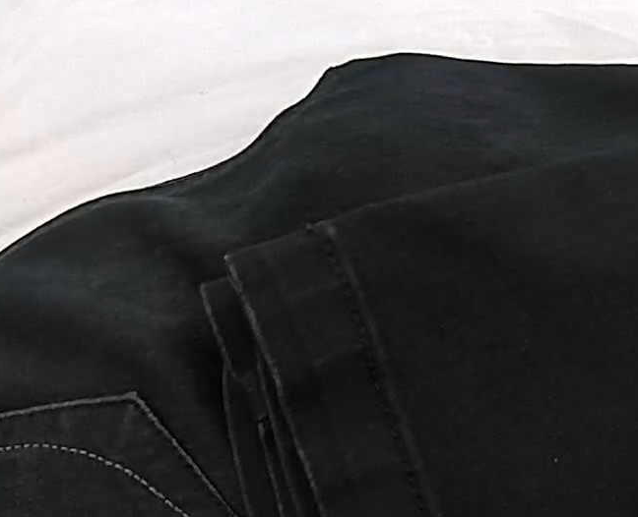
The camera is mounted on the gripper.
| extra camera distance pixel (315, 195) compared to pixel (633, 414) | 2 inches |
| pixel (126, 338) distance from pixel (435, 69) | 5 inches |
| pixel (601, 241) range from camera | 5 inches |
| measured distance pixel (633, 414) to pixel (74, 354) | 6 inches |
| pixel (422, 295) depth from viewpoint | 5 inches |
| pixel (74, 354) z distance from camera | 6 inches |
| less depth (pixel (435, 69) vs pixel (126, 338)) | pixel (126, 338) |
